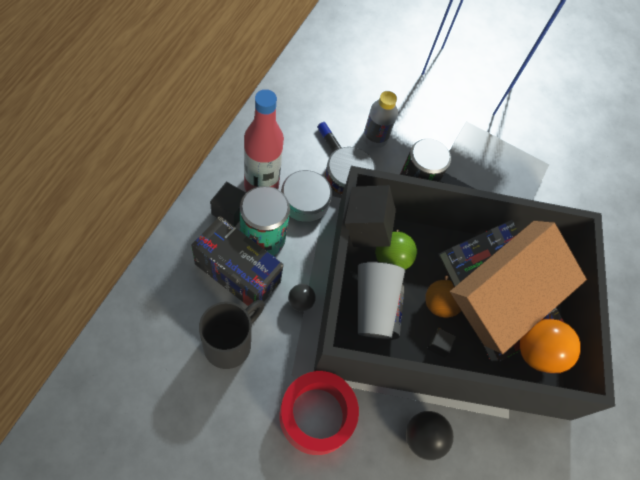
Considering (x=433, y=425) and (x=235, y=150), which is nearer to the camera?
(x=433, y=425)

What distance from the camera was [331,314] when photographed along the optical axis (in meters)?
0.808

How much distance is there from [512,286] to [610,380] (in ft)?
0.604

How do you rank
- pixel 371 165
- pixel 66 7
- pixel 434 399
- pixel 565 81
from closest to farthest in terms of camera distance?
pixel 434 399 < pixel 371 165 < pixel 565 81 < pixel 66 7

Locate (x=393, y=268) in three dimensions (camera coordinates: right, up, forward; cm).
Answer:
(10.4, -4.0, 84.4)

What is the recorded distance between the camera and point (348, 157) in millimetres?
1025

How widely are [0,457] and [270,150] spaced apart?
0.560m

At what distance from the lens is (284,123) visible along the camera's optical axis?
1084mm

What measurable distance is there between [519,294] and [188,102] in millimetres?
1347

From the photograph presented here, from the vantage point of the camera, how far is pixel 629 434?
2.976ft

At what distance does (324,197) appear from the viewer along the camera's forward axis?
985 millimetres

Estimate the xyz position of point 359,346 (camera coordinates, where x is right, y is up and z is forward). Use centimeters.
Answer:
(6.1, -16.4, 91.5)

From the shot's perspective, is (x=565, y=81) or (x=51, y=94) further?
(x=51, y=94)

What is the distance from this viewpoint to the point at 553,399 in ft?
2.667

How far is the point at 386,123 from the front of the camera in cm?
101.9

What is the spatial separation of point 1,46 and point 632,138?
1812 mm

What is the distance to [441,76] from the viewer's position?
117.5cm
